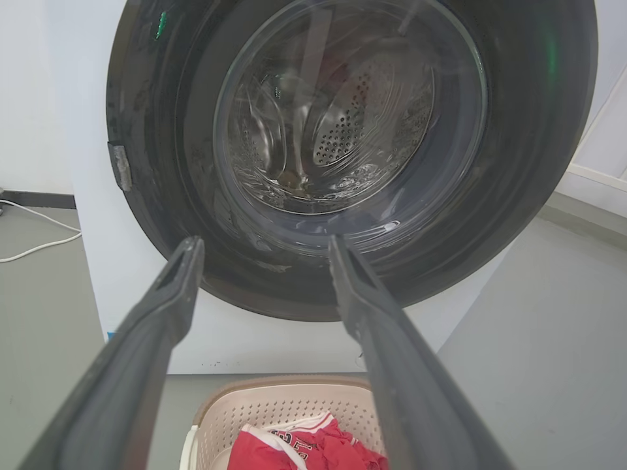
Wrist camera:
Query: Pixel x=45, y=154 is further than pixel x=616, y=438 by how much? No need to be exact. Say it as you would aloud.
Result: six inches
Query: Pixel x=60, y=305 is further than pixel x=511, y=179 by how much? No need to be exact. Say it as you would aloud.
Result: eleven inches
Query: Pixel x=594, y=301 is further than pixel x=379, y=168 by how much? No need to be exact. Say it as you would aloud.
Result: twenty-six inches
